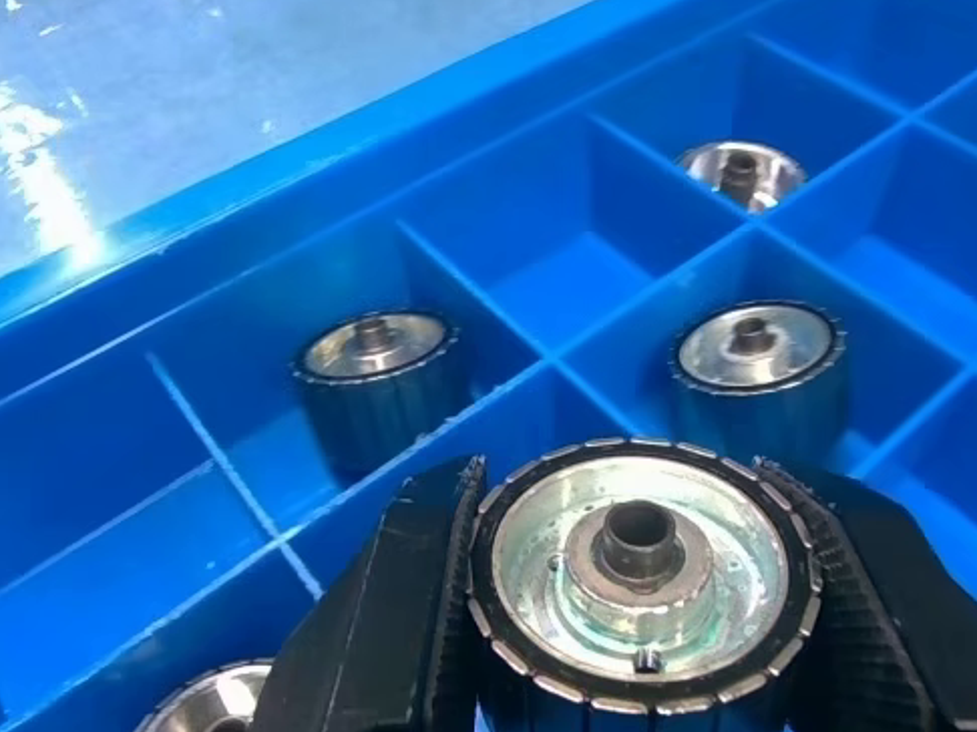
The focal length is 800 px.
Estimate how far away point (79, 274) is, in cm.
13.5
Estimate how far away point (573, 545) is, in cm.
7.7
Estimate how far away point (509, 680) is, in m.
0.072
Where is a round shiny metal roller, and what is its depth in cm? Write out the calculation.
Location: (644, 604)
Edge pixels: (472, 617), (803, 641)
Span in pixels = √((803 − 472)² + (641 − 617)²) = 332 px
Actual span ≈ 3.0 cm
Distance = focal length × actual span ÷ span in pixels = 800 × 3.0 ÷ 332 = 7.2 cm
